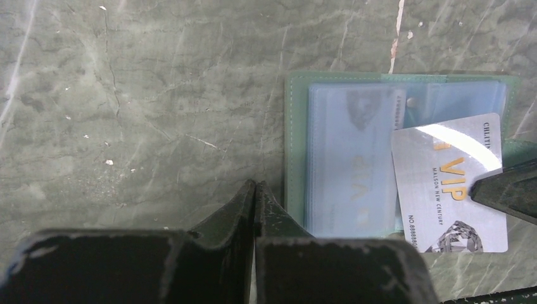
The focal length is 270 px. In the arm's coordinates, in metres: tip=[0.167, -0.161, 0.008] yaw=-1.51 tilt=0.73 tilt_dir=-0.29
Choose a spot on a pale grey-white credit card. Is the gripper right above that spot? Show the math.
Pale grey-white credit card: at (446, 152)
Going straight down, the gripper lands at: (254, 183)
Gap right in the image ≈ 0.113 m
Gap up in the image ≈ 0.016 m
Image right, in the arm's axes = (cos(yaw), sin(yaw)) = (cos(-1.51), sin(-1.51)) = (0.061, -0.998)
Image up, in the arm's axes = (-sin(yaw), cos(yaw)) = (0.998, 0.061)
Move = gap right × image right + gap up × image up = 0.113 × (0.061, -0.998) + 0.016 × (0.998, 0.061) = (0.023, -0.112) m
New position = tip + move = (0.167, -0.161) + (0.023, -0.112) = (0.190, -0.273) m
Length of the move = √(0.023² + (-0.112)²) = 0.114 m
Lined up (within 0.02 m)? 0.114 ≥ 0.02, so no
